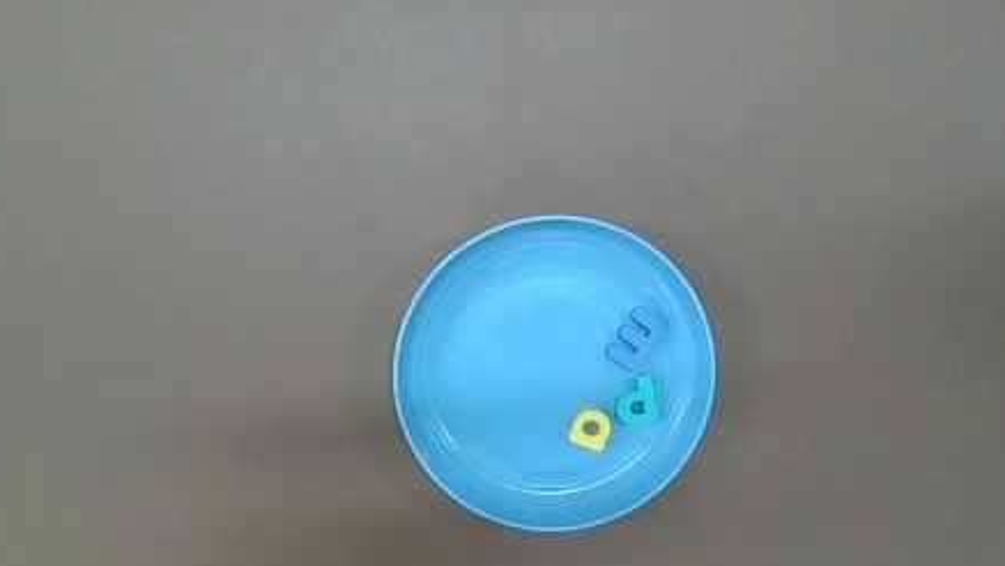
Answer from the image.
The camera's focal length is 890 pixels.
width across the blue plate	19.6 cm
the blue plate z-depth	56.3 cm
